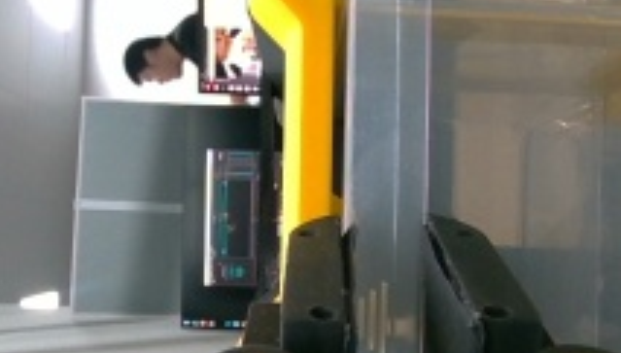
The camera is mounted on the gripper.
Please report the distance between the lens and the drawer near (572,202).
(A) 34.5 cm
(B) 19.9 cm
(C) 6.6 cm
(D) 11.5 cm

D

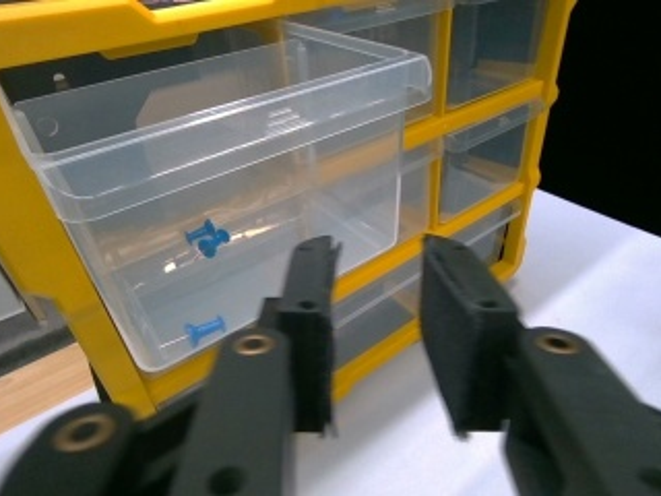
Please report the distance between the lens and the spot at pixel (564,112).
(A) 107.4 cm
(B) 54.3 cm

A

